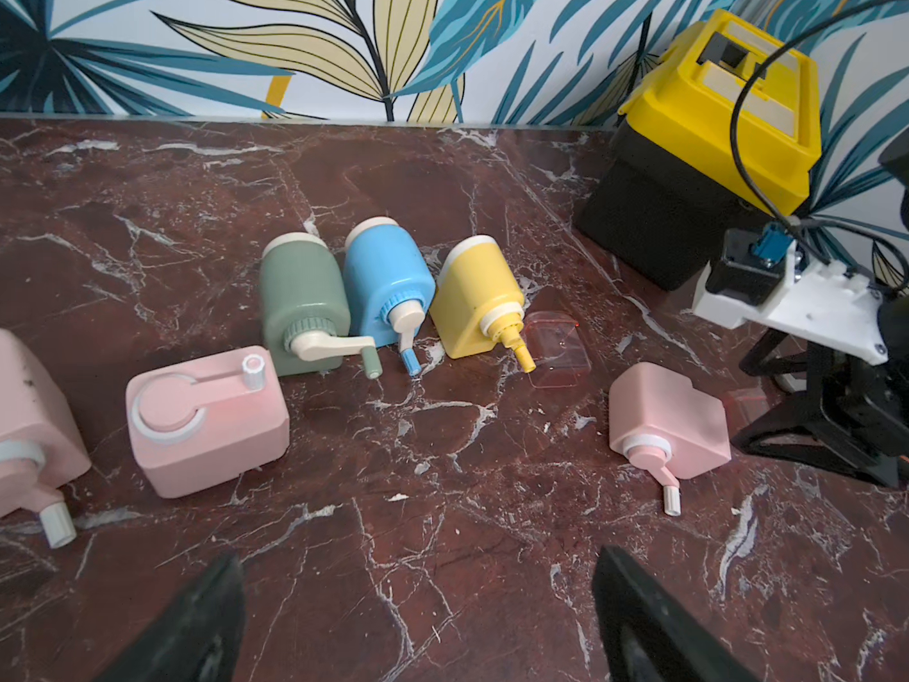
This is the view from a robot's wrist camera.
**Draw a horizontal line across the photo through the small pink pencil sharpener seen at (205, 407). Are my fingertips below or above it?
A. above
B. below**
B.

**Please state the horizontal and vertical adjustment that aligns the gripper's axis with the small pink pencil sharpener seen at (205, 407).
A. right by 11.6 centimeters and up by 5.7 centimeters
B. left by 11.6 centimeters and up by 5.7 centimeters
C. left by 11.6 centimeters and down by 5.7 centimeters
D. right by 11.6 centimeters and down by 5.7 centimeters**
C.

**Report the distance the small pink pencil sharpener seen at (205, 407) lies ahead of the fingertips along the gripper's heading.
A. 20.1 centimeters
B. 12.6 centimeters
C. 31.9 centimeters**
B.

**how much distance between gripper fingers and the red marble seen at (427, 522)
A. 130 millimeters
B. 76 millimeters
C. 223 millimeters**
C.

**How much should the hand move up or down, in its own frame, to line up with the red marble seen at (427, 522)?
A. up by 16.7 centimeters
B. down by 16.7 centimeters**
B.

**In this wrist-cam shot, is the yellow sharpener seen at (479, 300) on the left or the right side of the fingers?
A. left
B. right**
B.

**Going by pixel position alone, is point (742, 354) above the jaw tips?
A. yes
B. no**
A.

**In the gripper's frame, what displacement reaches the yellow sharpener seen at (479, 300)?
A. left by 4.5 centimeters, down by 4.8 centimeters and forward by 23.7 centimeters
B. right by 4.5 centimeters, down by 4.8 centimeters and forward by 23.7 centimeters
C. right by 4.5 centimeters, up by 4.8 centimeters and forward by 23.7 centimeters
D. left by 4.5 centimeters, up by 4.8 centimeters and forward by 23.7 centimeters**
B.

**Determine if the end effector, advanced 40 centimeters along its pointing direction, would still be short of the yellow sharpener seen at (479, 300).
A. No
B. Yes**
A.

